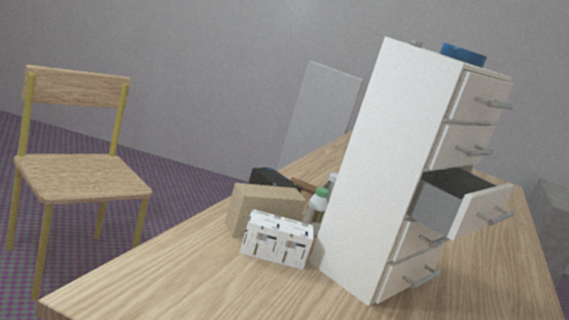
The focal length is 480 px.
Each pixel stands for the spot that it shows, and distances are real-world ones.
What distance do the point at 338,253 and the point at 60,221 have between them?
6.861ft

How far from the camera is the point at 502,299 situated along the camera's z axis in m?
1.07

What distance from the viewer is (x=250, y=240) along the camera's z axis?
0.95 meters

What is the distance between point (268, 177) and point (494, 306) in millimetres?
600

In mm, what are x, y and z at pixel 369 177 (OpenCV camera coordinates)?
(159, 33, 888)

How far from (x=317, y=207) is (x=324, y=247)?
0.471ft

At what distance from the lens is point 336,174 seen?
1153 mm

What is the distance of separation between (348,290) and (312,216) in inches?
8.71

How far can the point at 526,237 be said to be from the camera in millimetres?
1526

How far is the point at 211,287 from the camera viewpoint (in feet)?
2.74

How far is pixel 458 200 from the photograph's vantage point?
784 mm

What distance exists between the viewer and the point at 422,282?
36.59 inches

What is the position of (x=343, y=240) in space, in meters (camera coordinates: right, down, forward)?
(0.116, 0.159, 0.936)

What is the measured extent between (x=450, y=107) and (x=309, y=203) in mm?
434

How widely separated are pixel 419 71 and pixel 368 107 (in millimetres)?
118

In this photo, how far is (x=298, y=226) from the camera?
0.98 metres

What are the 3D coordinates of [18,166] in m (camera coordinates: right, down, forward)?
(-1.078, 0.028, 2.079)

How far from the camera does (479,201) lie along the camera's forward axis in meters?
0.81
